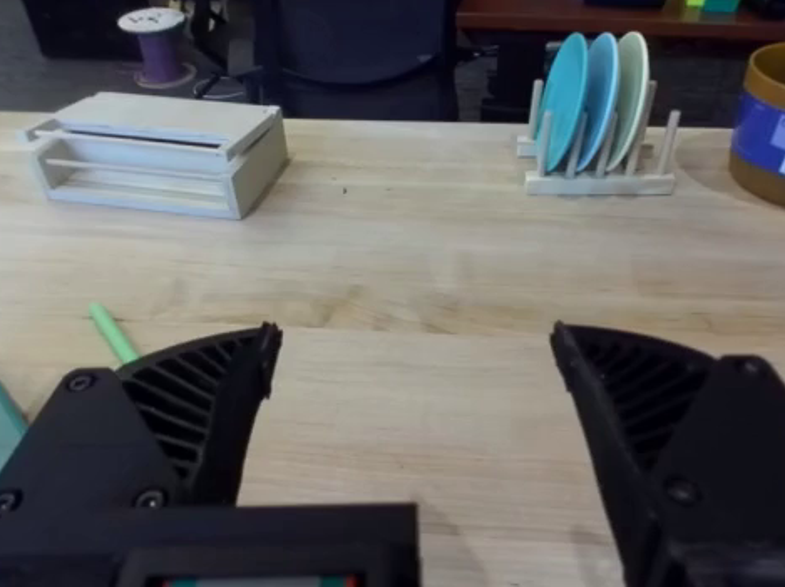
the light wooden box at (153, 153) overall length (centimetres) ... 21.1
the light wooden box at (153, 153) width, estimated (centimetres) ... 10.1
